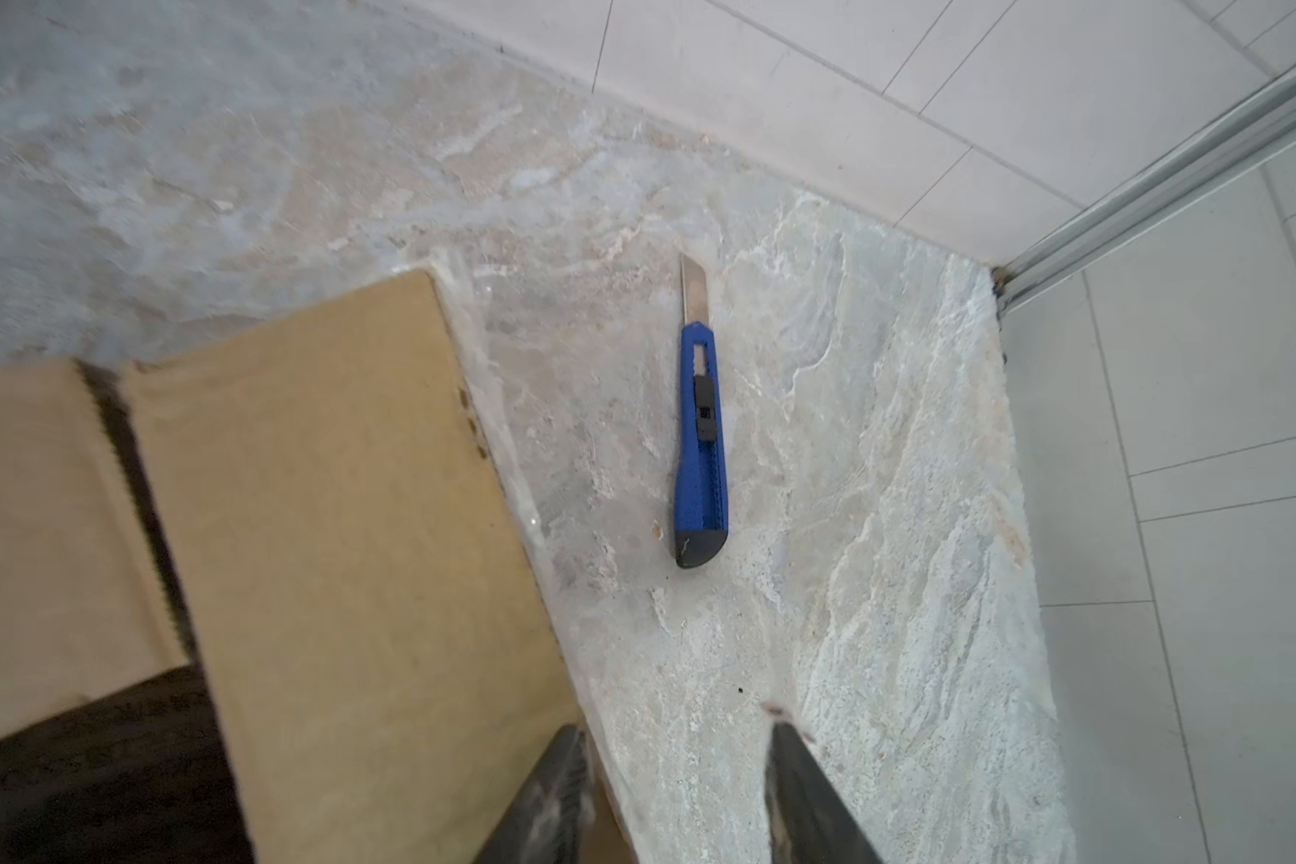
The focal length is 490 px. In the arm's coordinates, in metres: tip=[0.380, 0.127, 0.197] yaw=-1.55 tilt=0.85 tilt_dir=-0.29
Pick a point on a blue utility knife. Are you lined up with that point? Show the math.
Blue utility knife: at (701, 456)
Spot straight below the gripper: (547, 695)
Offset right in the image ~ 0.087 m
Offset up in the image ~ 0.130 m
Image right, in the arm's axes = (cos(yaw), sin(yaw)) = (cos(-1.55), sin(-1.55)) = (0.021, -1.000)
Image up, in the arm's axes = (-sin(yaw), cos(yaw)) = (1.000, 0.021)
Move = offset right * image right + offset up * image up = 0.087 * (0.021, -1.000) + 0.130 * (1.000, 0.021) = (0.132, -0.084) m
Goal = tip + move = (0.380, 0.127) + (0.132, -0.084) = (0.512, 0.043) m
Distance to move = sqrt(0.132**2 + (-0.084)**2) = 0.156 m
Lined up (within 0.02 m)? 0.156 >= 0.02, so no
